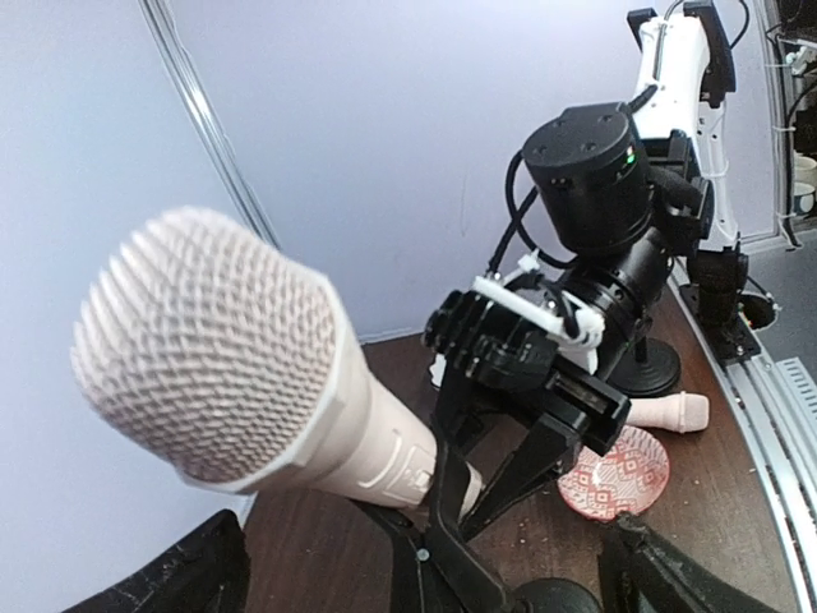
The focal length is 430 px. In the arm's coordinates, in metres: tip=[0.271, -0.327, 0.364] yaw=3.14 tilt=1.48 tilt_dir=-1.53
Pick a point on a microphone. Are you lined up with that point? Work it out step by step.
Microphone: at (217, 351)
Where the gripper would land, going straight down: (424, 542)
Error right in the image: about -0.004 m
Error up in the image: about -0.007 m (measured parallel to the ground, though from here the point appears above the landing spot)
Image right, in the arm's axes = (cos(yaw), sin(yaw)) = (cos(3.14), sin(3.14)) = (-1.000, 0.002)
Image up, in the arm's axes = (-sin(yaw), cos(yaw)) = (-0.002, -1.000)
Move = error right * image right + error up * image up = -0.004 * (-1.000, 0.002) + (-0.007) * (-0.002, -1.000) = (0.004, 0.007) m
Target = tip + move = (0.271, -0.327) + (0.004, 0.007) = (0.275, -0.320) m
Distance to move = sqrt(0.004^2 + 0.007^2) = 0.008 m
Lined up (within 0.02 m)? 0.008 < 0.02, so yes
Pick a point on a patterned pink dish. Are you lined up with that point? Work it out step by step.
Patterned pink dish: at (626, 479)
Where the gripper would land, going straight down: (424, 542)
Error right in the image: about 0.100 m
Error up in the image: about 0.219 m
Image right, in the arm's axes = (cos(yaw), sin(yaw)) = (cos(3.14), sin(3.14)) = (-1.000, 0.002)
Image up, in the arm's axes = (-sin(yaw), cos(yaw)) = (-0.002, -1.000)
Move = error right * image right + error up * image up = 0.100 * (-1.000, 0.002) + 0.219 * (-0.002, -1.000) = (-0.100, -0.219) m
Target = tip + move = (0.271, -0.327) + (-0.100, -0.219) = (0.171, -0.546) m
Distance to move = sqrt((-0.100)^2 + (-0.219)^2) = 0.241 m
Lined up (within 0.02 m)? 0.241 >= 0.02, so no
